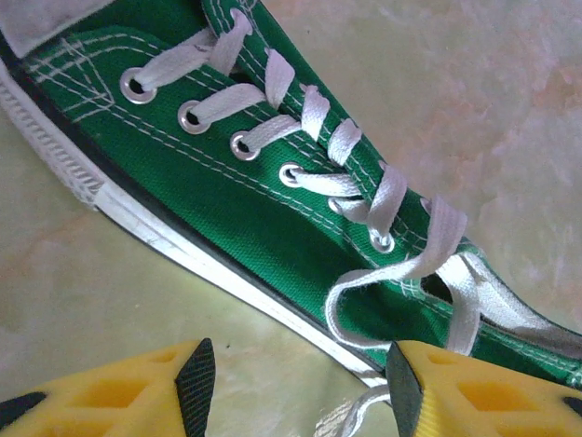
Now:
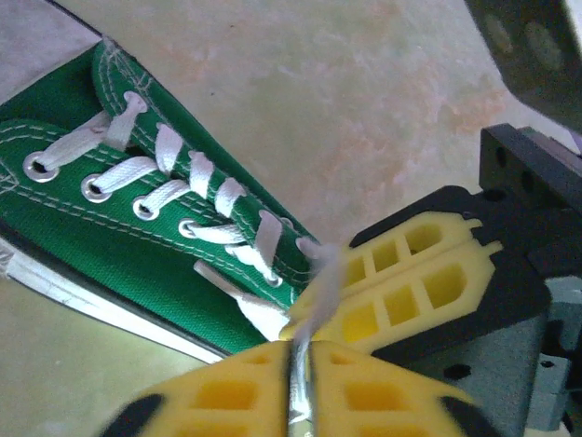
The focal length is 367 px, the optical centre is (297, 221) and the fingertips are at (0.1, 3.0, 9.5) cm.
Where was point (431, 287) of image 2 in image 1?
out of view
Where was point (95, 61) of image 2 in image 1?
out of view
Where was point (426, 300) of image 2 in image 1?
out of view
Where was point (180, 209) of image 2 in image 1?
[286, 151]
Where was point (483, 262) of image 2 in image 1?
out of view
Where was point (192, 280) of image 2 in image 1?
[286, 235]
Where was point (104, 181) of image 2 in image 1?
[204, 109]
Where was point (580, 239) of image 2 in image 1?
out of view
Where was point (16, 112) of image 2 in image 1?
[116, 17]
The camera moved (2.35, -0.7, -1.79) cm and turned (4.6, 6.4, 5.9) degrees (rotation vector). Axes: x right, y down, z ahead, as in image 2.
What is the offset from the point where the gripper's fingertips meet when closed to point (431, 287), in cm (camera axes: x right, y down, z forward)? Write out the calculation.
Same point in image 1: out of view, so can't triangulate
Depth by eye ≈ 9.2 cm
Right of the camera = (x - centre x) * depth / focal length = (431 - 297) * 9.2 / 367 = 3.4 cm
Down from the camera = (y - centre y) * depth / focal length = (287 - 221) * 9.2 / 367 = 1.7 cm
From the fingertips = (right, down, depth) - fingertips = (3.4, 1.7, 9.2) - (0.1, 3.0, 9.5) = (3.3, -1.3, -0.3) cm
Would the fingertips close on that exact spot? maybe
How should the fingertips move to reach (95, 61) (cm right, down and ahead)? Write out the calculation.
Same point in image 1: out of view, so can't triangulate
Depth by eye ≈ 12.9 cm
Right of the camera = (x - centre x) * depth / focal length = (95 - 297) * 12.9 / 367 = -7.1 cm
Down from the camera = (y - centre y) * depth / focal length = (61 - 221) * 12.9 / 367 = -5.6 cm
From the fingertips = (right, down, depth) - fingertips = (-7.1, -5.6, 12.9) - (0.1, 3.0, 9.5) = (-7.2, -8.6, 3.4) cm
Would the fingertips close on that exact spot? no
